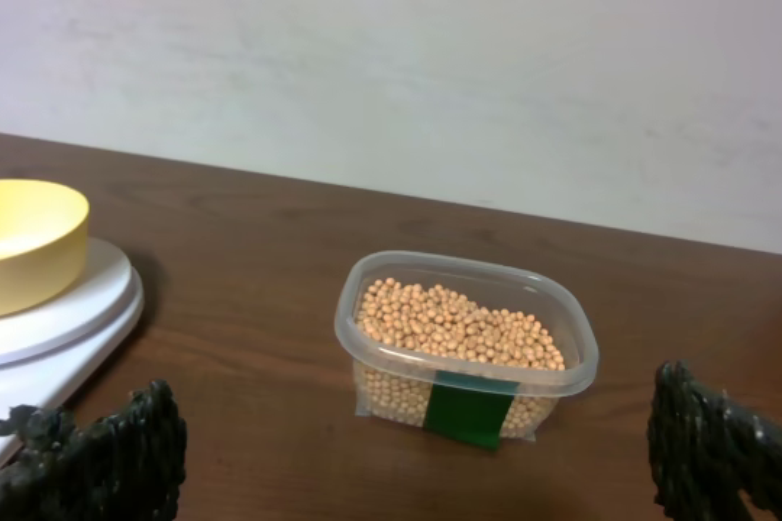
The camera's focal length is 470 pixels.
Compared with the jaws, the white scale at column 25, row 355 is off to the left.
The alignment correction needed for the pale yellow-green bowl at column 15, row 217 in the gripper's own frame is 0.279 metres to the left and 0.040 metres down.
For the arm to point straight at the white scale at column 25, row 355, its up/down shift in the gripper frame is 0.091 metres down.
